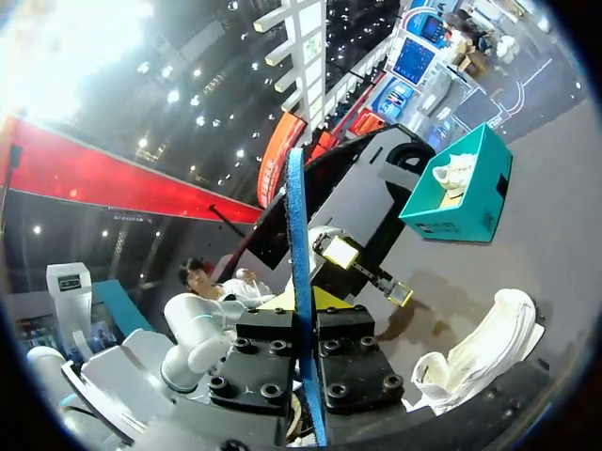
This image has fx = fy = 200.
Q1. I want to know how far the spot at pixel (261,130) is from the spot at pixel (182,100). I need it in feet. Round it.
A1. 10 feet.

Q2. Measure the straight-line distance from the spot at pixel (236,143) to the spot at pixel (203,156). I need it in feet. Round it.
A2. 4 feet.

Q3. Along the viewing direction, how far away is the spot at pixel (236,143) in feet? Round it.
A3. 20 feet.

